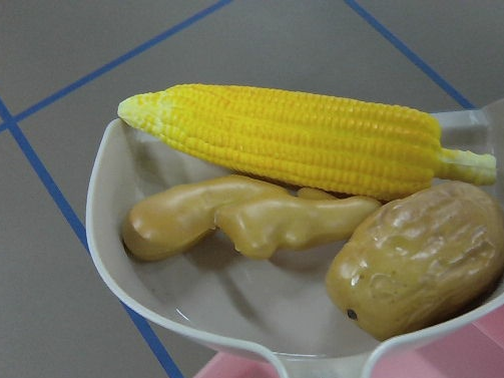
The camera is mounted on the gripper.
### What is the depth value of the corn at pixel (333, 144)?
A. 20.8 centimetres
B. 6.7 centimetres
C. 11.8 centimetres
A

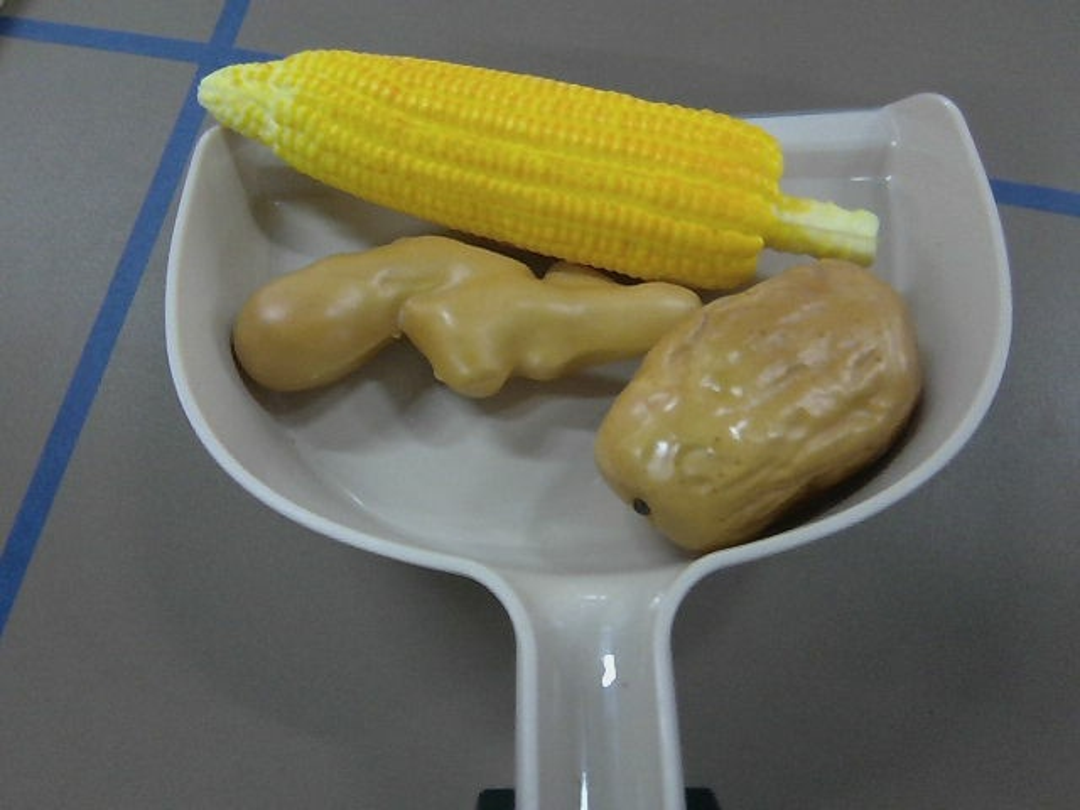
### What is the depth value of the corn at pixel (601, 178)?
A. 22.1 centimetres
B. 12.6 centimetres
A

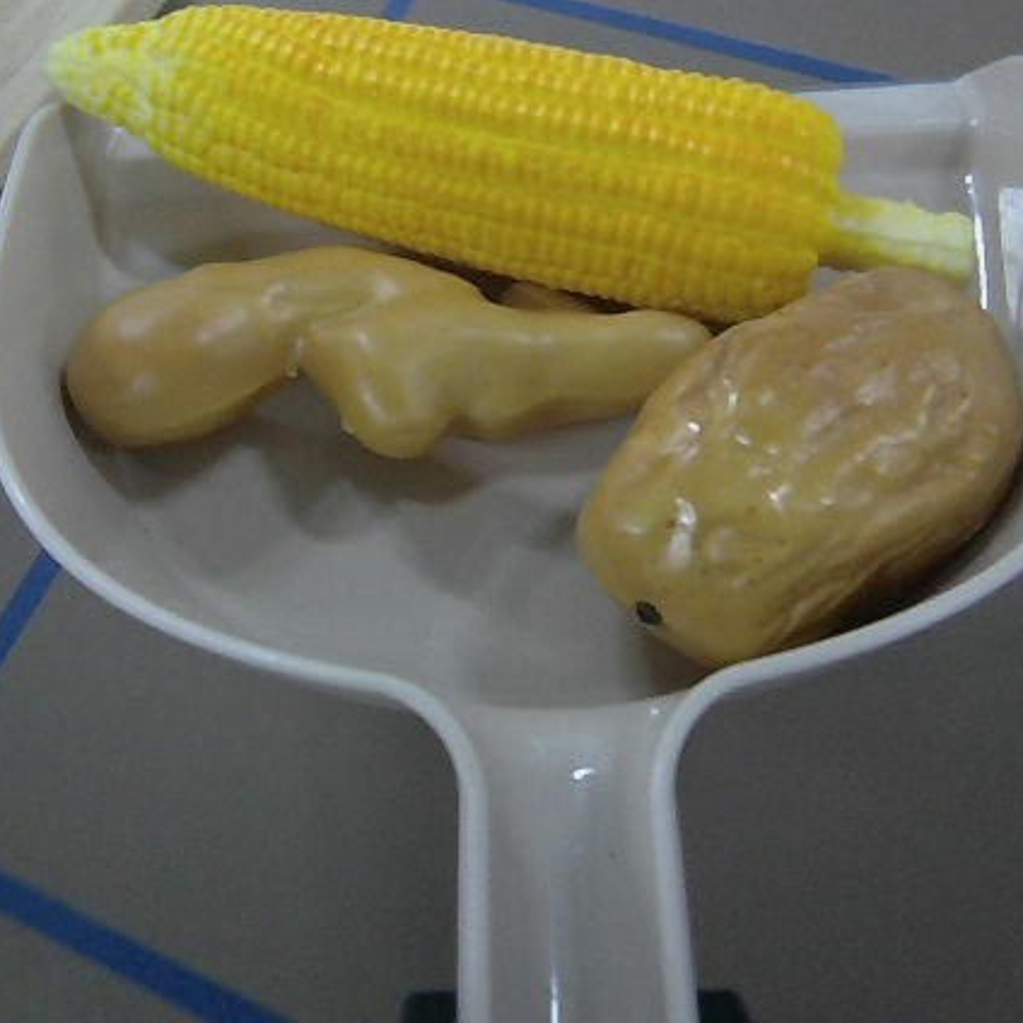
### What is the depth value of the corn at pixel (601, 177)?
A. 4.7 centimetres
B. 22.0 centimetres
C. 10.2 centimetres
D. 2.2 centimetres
B

